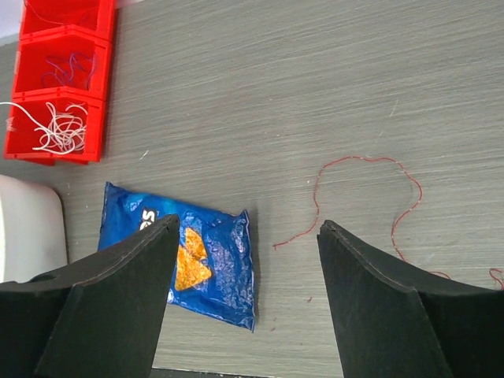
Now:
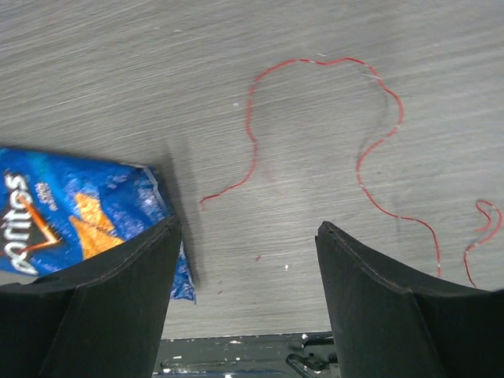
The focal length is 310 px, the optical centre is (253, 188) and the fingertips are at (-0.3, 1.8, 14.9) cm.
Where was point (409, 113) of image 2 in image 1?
[428, 198]
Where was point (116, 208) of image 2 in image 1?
[212, 240]
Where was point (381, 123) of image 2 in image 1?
[408, 203]
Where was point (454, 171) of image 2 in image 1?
[467, 243]
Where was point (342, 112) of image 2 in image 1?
[381, 193]
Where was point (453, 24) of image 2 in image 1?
[453, 146]
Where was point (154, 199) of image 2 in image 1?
[243, 235]
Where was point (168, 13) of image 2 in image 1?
[275, 126]
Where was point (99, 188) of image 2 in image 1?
[204, 225]
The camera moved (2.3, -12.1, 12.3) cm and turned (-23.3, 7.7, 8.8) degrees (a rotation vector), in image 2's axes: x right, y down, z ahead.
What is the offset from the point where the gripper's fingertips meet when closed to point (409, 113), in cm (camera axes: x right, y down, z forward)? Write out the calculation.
Same point in image 1: (428, 198)
Lens distortion: small
Without the rotation = (428, 198) rotated by (23.3, -7.7, -8.8) degrees = (379, 45)
Disparity in y = 45 − 113 = -68 px
Pixels from centre = 45 − 188 = -143 px
Depth = (focal length × move down − pixels from centre × move ahead) ÷ disparity = (310 × (-12.1) − (-143) × 12.3) ÷ (-68) = (-3751 − (-1758.9)) ÷ (-68) = -1992.1 ÷ (-68) = 29.3 cm
Right of the camera ≈ 14.9 cm
Down from the camera ≈ -7.2 cm
From the fingertips = (right, down, depth) − fingertips = (14.9, -7.2, 29.3) − (-0.3, 1.8, 14.9) = (15.2, -9.0, 14.4) cm
Would the fingertips close on that exact spot? no
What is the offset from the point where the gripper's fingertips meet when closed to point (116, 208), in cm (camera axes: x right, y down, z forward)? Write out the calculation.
Same point in image 1: (212, 240)
Lens distortion: small
Without the rotation = (212, 240) rotated by (23.3, -7.7, -8.8) degrees = (166, 121)
Disparity in y = 121 − 208 = -87 px
Pixels from centre = 121 − 188 = -67 px
Depth = (focal length × move down − pixels from centre × move ahead) ÷ disparity = (310 × (-12.1) − (-67) × 12.3) ÷ (-87) = (-3751 − (-824.1)) ÷ (-87) = -2926.9 ÷ (-87) = 33.6 cm
Right of the camera = (x − centre x) × depth ÷ focal length = (116 − 253) × 33.6 ÷ 310 = -14.8 cm
Down from the camera = (y − centre y) × depth ÷ focal length = (208 − 188) × 33.6 ÷ 310 = 2.2 cm
From the fingertips = (right, down, depth) − fingertips = (-14.8, 2.2, 33.6) − (-0.3, 1.8, 14.9) = (-14.5, 0.4, 18.7) cm
Would the fingertips close on that exact spot? no
